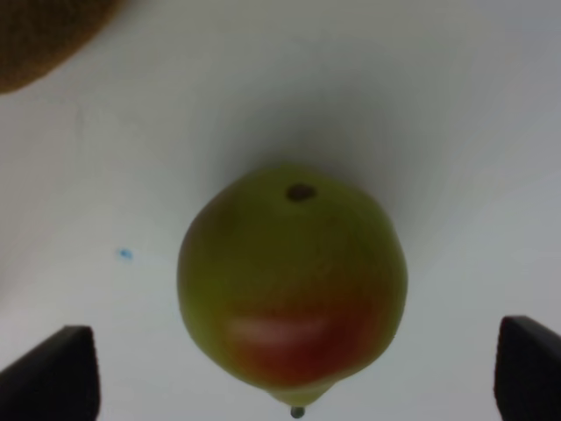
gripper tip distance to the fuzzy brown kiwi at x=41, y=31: 10.2cm.
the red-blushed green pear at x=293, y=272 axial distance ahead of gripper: 1.8cm.
